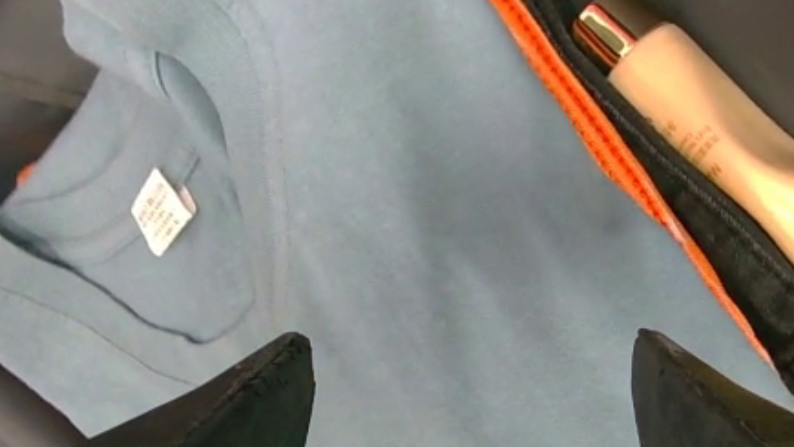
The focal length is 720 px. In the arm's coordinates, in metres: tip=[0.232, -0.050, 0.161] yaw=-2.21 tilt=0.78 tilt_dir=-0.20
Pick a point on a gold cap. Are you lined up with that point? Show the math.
Gold cap: pixel (608, 30)
Going straight down, the gripper lands at: (527, 305)
Offset right in the image ≈ 0.006 m
Offset up in the image ≈ 0.074 m
Image right, in the arm's axes = (cos(yaw), sin(yaw)) = (cos(-2.21), sin(-2.21)) = (-0.597, -0.803)
Image up, in the arm's axes = (-sin(yaw), cos(yaw)) = (0.803, -0.597)
Move = offset right × image right + offset up × image up = 0.006 × (-0.597, -0.803) + 0.074 × (0.803, -0.597) = (0.056, -0.049) m
New position = tip + move = (0.232, -0.050) + (0.056, -0.049) = (0.288, -0.099) m
Distance to move = √(0.056² + (-0.049)²) = 0.074 m
Lined up (within 0.02 m)? 0.074 ≥ 0.02, so no
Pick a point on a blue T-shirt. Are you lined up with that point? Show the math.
Blue T-shirt: pixel (382, 272)
Going straight down, the gripper lands at: (527, 305)
Offset right in the image ≈ -0.040 m
Offset up in the image ≈ 0.007 m
Image right, in the arm's axes = (cos(yaw), sin(yaw)) = (cos(-2.21), sin(-2.21)) = (-0.597, -0.803)
Image up, in the arm's axes = (-sin(yaw), cos(yaw)) = (0.803, -0.597)
Move = offset right × image right + offset up × image up = -0.040 × (-0.597, -0.803) + 0.007 × (0.803, -0.597) = (0.030, 0.028) m
New position = tip + move = (0.232, -0.050) + (0.030, 0.028) = (0.262, -0.022) m
Distance to move = √(0.030² + 0.028²) = 0.041 m
Lined up (within 0.02 m)? 0.041 ≥ 0.02, so no
